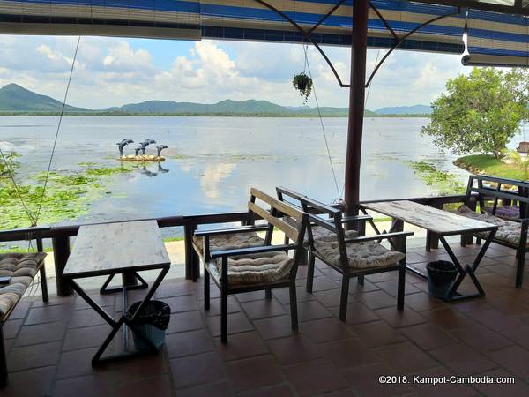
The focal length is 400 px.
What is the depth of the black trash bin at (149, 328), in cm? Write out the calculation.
Opposite edges: (148, 300), (148, 349)
Real span: about 27.8 cm
Apparent span = 349 - 300 = 49 px
Distance from the camera = focal length * real span / apparent span = 400 * 27.8 / 49 = 226.9 cm
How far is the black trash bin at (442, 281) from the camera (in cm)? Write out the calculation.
Opposite edges: (441, 259), (441, 297)
Real span: about 28.4 cm
Apparent span = 297 - 259 = 38 px
Distance from the camera = focal length * real span / apparent span = 400 * 28.4 / 38 = 298.9 cm
